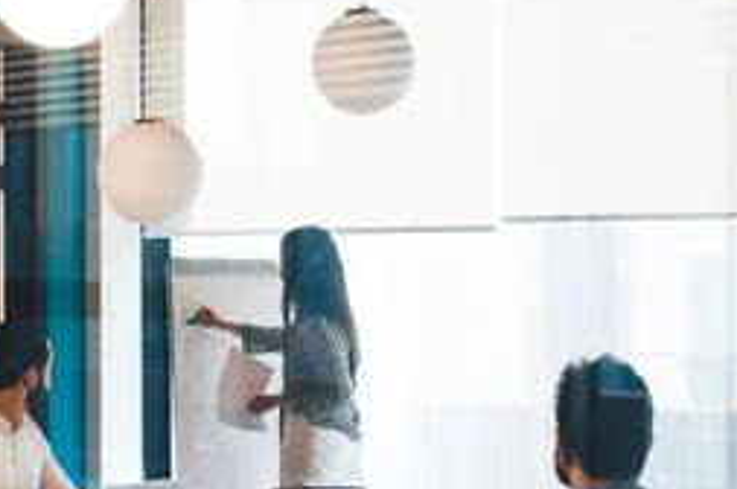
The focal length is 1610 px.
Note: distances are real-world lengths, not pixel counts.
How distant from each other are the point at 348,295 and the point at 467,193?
64 centimetres

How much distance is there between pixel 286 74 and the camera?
5823mm

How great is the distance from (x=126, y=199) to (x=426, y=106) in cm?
195

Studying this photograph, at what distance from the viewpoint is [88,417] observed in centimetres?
624

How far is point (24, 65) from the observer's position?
6261 millimetres

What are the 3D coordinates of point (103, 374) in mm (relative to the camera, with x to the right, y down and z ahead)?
(-1046, 512, 6275)

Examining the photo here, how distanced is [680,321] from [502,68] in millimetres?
1370

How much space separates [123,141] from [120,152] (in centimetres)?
3

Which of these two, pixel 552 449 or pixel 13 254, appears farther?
pixel 13 254

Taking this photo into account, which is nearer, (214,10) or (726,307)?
(726,307)

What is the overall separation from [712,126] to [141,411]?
2.55 meters

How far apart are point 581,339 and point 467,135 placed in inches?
47.2

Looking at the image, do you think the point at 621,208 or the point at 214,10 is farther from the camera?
the point at 214,10

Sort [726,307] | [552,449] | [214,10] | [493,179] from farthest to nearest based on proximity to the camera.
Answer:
[214,10]
[493,179]
[726,307]
[552,449]

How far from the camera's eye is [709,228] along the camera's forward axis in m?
4.24

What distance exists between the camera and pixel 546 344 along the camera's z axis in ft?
15.1

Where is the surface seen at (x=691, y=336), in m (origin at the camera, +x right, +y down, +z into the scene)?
(0.81, 0.23, 4.09)

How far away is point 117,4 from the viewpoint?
2747mm

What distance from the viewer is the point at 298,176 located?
561 cm

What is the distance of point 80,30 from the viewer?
2728mm

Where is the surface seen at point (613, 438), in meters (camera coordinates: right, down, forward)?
(0.48, 0.38, 3.21)

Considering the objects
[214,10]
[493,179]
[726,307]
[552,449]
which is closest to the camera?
[552,449]

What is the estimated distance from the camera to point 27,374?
160 inches
